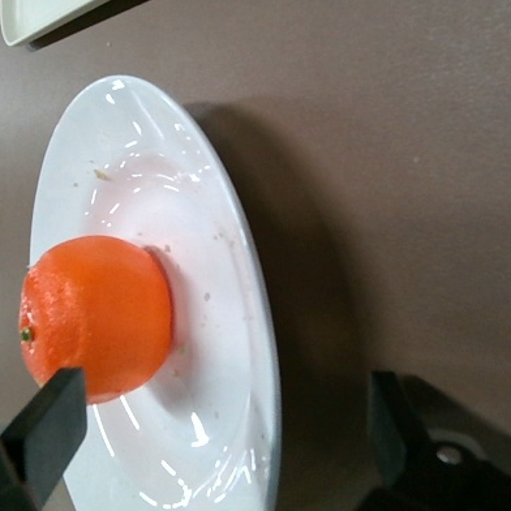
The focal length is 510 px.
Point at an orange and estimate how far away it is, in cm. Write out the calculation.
Pixel: (95, 314)
Edge pixels: (95, 236), (95, 403)
Size in pixels = 403 - 236 = 167 px
Physical size ~ 7.2 cm
Depth = focal length * physical size / size in pixels = 510 * 7.2 / 167 = 22.0 cm
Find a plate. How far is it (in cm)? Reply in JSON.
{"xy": [133, 172], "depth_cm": 24.4}
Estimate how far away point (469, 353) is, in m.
0.133
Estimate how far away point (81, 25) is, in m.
0.328
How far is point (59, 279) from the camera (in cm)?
21.1
